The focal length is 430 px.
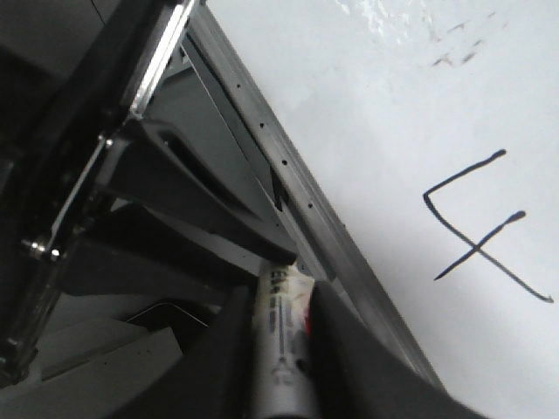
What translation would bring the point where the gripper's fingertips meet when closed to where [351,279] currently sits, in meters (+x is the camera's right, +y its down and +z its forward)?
(0.038, 0.013, 0.122)

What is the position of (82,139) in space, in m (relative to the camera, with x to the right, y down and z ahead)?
(-0.061, -0.019, 0.132)

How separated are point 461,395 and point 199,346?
18.2 cm

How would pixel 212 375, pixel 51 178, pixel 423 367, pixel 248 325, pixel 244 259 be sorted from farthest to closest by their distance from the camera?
pixel 423 367
pixel 244 259
pixel 51 178
pixel 248 325
pixel 212 375

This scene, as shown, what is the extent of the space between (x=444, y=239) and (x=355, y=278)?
5.3cm

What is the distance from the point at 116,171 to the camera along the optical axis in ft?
0.418

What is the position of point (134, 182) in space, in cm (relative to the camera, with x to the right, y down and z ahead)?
(-4.5, -0.6, 12.9)

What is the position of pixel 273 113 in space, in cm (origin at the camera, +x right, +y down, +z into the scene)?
(-0.6, -5.5, 27.0)

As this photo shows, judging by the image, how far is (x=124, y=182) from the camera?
0.424 ft

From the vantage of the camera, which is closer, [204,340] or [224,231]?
[204,340]

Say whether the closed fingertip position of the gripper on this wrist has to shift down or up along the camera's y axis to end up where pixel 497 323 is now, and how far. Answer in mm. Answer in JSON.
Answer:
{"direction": "down", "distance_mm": 25}

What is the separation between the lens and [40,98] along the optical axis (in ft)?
0.411

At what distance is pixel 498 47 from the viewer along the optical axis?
0.190 m

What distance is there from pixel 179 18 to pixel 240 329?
0.104 meters

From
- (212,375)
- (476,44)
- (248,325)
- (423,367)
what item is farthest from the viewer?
(423,367)

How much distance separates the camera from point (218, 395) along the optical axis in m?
0.066

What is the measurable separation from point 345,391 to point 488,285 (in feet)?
0.509

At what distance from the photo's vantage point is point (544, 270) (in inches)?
7.36

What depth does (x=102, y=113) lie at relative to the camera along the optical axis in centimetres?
13.6

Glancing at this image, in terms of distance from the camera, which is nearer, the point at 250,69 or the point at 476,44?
the point at 476,44

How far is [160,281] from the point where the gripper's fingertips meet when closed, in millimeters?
47

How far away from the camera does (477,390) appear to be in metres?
0.209

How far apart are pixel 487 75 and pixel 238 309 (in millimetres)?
162

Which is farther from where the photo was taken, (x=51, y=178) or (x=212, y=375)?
(x=51, y=178)

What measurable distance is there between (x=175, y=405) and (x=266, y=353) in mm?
32

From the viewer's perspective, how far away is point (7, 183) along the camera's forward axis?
11.5 cm

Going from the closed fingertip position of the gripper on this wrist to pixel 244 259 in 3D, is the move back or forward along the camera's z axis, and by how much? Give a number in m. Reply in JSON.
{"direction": "forward", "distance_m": 0.046}
